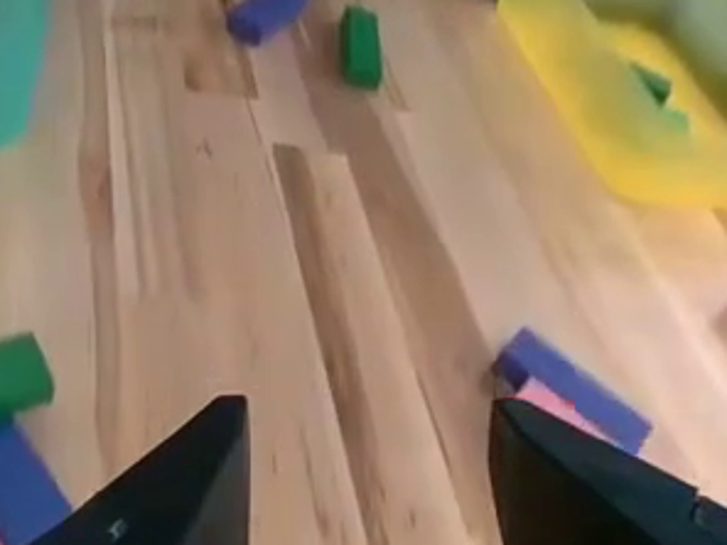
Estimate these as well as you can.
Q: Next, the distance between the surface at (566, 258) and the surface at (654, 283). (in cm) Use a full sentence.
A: Taking depth into account, the surface at (566, 258) and the surface at (654, 283) are 5.8 cm apart.
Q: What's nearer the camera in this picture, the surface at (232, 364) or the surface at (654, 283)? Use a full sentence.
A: Comparing the surface at (232, 364) and the surface at (654, 283), the smaller distance from the camera belongs to the surface at (232, 364).
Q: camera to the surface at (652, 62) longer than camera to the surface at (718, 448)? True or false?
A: True
